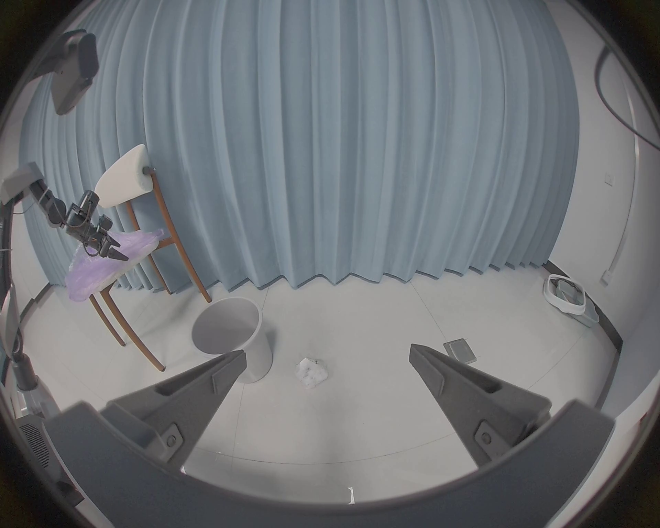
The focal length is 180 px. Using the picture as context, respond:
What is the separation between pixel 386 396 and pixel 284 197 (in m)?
0.774

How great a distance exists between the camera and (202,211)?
0.626 m

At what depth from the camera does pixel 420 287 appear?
0.850m

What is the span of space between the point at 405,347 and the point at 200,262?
1.040m

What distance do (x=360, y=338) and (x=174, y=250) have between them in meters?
1.053

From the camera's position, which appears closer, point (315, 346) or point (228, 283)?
point (315, 346)

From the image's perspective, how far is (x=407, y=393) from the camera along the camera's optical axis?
46.1 centimetres

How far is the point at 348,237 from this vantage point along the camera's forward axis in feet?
2.670

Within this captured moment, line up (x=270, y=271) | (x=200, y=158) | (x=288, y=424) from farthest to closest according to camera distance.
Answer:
(x=270, y=271)
(x=200, y=158)
(x=288, y=424)

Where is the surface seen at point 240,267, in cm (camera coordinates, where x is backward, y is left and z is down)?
(-88.2, 47.1, 1.8)

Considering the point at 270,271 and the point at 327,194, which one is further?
the point at 270,271

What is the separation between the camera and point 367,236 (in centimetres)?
80.9

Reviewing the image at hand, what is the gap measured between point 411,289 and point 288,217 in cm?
67.5

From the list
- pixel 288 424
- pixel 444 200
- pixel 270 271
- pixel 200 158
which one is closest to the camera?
pixel 288 424

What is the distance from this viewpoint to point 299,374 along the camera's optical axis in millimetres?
514

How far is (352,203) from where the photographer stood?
28.72 inches

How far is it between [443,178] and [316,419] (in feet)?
3.263

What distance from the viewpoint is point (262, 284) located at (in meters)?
0.883

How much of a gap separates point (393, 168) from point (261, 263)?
0.712 m

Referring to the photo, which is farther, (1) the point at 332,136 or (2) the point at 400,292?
(2) the point at 400,292

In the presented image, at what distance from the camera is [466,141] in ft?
1.741

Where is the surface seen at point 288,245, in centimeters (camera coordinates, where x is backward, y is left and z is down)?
(-76.5, 17.5, -8.1)

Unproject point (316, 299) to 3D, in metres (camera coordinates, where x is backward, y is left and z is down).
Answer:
(-0.827, 0.061, 0.166)
